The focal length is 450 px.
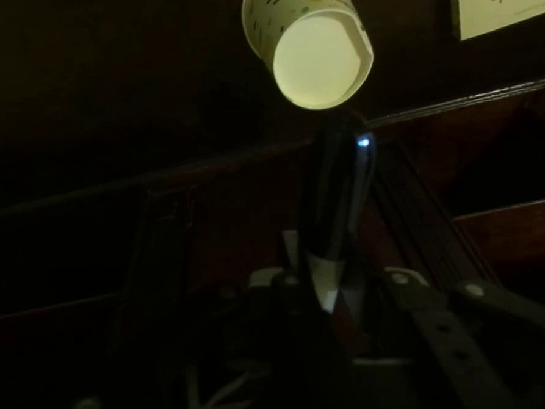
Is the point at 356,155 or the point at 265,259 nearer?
the point at 356,155

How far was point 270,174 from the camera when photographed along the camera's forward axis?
0.405m

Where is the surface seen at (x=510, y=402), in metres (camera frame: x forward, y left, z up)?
(0.077, -0.039, -0.033)

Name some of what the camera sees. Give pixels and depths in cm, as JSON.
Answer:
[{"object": "cup", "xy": [319, 58], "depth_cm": 27.7}, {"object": "pen", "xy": [338, 192], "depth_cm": 13.9}]

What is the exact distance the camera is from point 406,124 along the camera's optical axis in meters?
0.419

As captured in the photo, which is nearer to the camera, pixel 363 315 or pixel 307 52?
pixel 363 315

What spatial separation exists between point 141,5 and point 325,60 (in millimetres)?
163

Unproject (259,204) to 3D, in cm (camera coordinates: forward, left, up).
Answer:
(37.6, 1.1, 0.0)

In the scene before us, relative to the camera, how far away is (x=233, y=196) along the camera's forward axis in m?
0.397

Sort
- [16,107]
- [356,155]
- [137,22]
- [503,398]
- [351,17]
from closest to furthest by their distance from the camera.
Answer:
1. [503,398]
2. [356,155]
3. [351,17]
4. [137,22]
5. [16,107]

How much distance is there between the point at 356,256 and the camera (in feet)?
0.490

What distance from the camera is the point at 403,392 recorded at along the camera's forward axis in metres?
0.089

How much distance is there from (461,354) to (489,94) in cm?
37.8

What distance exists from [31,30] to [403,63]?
30.6cm

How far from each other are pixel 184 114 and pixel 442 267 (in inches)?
9.71

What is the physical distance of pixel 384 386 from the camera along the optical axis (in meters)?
0.090

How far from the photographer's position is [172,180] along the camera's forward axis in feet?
1.400

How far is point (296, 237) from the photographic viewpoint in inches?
6.25
